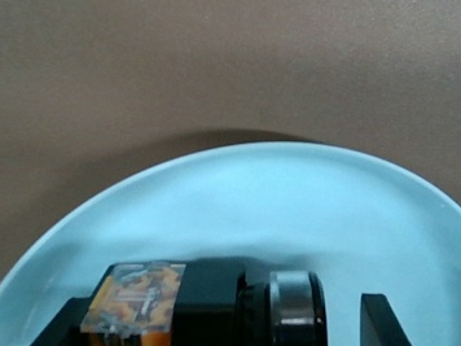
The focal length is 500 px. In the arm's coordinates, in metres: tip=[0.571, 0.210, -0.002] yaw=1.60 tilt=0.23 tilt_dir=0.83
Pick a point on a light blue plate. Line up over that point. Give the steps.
Light blue plate: at (345, 215)
Spot straight below the gripper: (230, 310)
Error right in the picture ≈ 0.040 m
Error up in the picture ≈ 0.027 m
Picture right, in the arm's axes = (cos(yaw), sin(yaw)) = (cos(1.60), sin(1.60)) = (-0.029, 1.000)
Picture up, in the arm's axes = (-sin(yaw), cos(yaw)) = (-1.000, -0.029)
Move = error right × picture right + error up × picture up = 0.040 × (-0.029, 1.000) + 0.027 × (-1.000, -0.029) = (-0.028, 0.039) m
Target = tip + move = (0.571, 0.210) + (-0.028, 0.039) = (0.543, 0.249) m
Distance to move = √((-0.028)² + 0.039²) = 0.048 m
Lined up before moving (within 0.02 m)? 0.048 ≥ 0.02, so no
